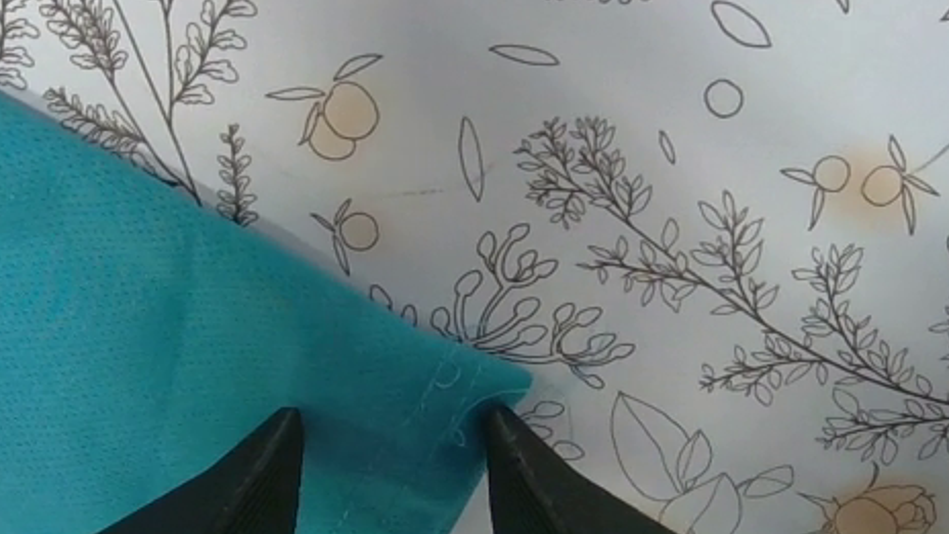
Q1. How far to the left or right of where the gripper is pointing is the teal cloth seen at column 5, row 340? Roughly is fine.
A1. 0.07 m to the left.

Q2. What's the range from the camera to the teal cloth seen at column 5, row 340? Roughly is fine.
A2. Approx. 0.15 m.

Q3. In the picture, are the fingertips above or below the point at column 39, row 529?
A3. Above.

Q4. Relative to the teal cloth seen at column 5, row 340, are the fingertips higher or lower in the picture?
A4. Lower.

